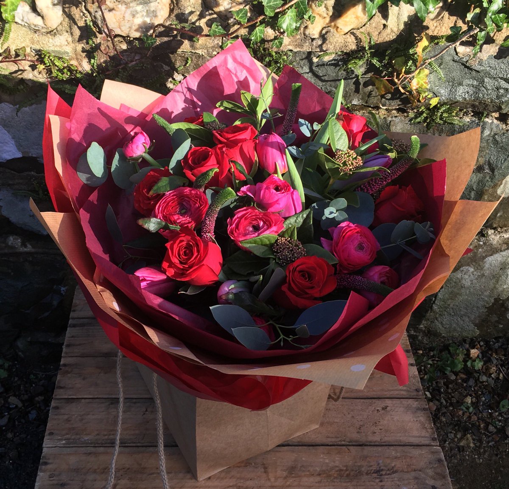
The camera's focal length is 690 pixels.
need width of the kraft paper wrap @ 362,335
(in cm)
Around 36.4 centimetres
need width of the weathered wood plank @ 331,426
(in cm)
Around 7.3 centimetres
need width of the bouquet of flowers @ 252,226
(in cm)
Around 39.7 centimetres
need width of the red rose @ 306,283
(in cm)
Around 5.7 centimetres
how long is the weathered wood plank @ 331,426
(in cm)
Around 49.3 centimetres
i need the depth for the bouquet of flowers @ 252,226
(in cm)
Around 63.6 centimetres
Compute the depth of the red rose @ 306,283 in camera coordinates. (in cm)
Around 60.9 centimetres
